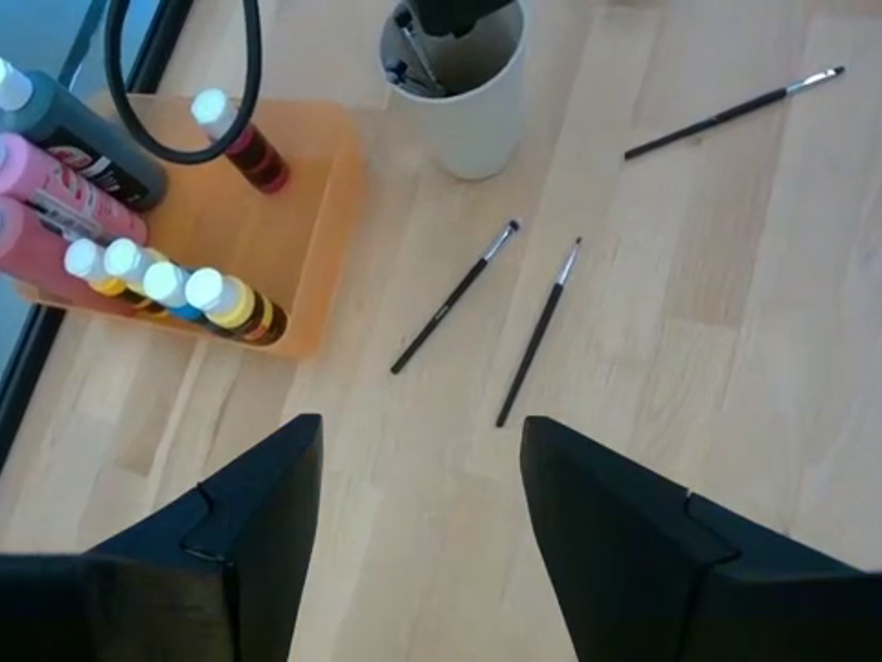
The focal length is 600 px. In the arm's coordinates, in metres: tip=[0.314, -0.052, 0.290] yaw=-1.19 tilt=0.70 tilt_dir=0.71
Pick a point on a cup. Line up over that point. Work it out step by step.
Cup: pixel (467, 122)
Spot straight below the gripper: (507, 502)
Offset right in the image ~ -0.002 m
Offset up in the image ~ 0.217 m
Image right, in the arm's axes = (cos(yaw), sin(yaw)) = (cos(-1.19), sin(-1.19)) = (0.372, -0.928)
Image up, in the arm's axes = (-sin(yaw), cos(yaw)) = (0.928, 0.372)
Move = offset right * image right + offset up * image up = -0.002 * (0.372, -0.928) + 0.217 * (0.928, 0.372) = (0.201, 0.083) m
Target = tip + move = (0.314, -0.052) + (0.201, 0.083) = (0.515, 0.031) m
Length of the move = sqrt(0.201**2 + 0.083**2) = 0.217 m
Lined up before the move (within 0.02 m)? 0.217 >= 0.02, so no
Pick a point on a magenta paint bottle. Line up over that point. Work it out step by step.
Magenta paint bottle: pixel (19, 173)
Spot straight below the gripper: (507, 502)
Offset right in the image ~ -0.302 m
Offset up in the image ~ 0.215 m
Image right, in the arm's axes = (cos(yaw), sin(yaw)) = (cos(-1.19), sin(-1.19)) = (0.372, -0.928)
Image up, in the arm's axes = (-sin(yaw), cos(yaw)) = (0.928, 0.372)
Move = offset right * image right + offset up * image up = -0.302 * (0.372, -0.928) + 0.215 * (0.928, 0.372) = (0.087, 0.360) m
Target = tip + move = (0.314, -0.052) + (0.087, 0.360) = (0.401, 0.308) m
Length of the move = sqrt(0.087**2 + 0.360**2) = 0.370 m
Lined up before the move (within 0.02 m)? 0.370 >= 0.02, so no
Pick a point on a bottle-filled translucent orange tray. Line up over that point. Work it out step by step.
Bottle-filled translucent orange tray: pixel (269, 238)
Spot straight below the gripper: (507, 502)
Offset right in the image ~ -0.177 m
Offset up in the image ~ 0.213 m
Image right, in the arm's axes = (cos(yaw), sin(yaw)) = (cos(-1.19), sin(-1.19)) = (0.372, -0.928)
Image up, in the arm's axes = (-sin(yaw), cos(yaw)) = (0.928, 0.372)
Move = offset right * image right + offset up * image up = -0.177 * (0.372, -0.928) + 0.213 * (0.928, 0.372) = (0.132, 0.243) m
Target = tip + move = (0.314, -0.052) + (0.132, 0.243) = (0.446, 0.191) m
Length of the move = sqrt(0.132**2 + 0.243**2) = 0.277 m
Lined up before the move (within 0.02 m)? 0.277 >= 0.02, so no
